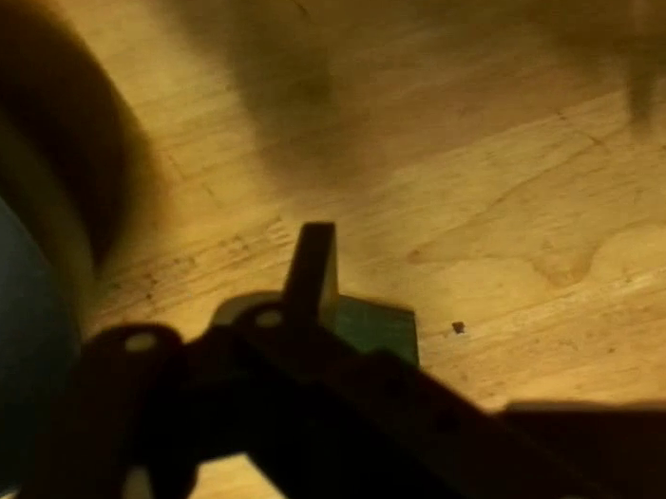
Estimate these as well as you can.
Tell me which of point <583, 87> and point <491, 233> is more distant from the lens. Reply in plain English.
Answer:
Point <491, 233> is more distant.
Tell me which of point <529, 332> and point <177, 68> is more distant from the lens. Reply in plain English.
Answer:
Point <529, 332> is more distant.
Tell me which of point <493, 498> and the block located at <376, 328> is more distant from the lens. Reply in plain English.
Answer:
The block located at <376, 328> is more distant.
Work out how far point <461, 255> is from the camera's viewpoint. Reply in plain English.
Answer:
Approximately 23 centimeters.
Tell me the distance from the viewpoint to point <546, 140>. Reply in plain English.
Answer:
It's 21 centimeters away.
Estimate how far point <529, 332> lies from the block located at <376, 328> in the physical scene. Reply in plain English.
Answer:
About 6 centimeters.
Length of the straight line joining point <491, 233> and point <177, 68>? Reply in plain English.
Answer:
I get 11 centimeters.
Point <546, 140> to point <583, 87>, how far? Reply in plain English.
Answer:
About 2 centimeters, straight-line.
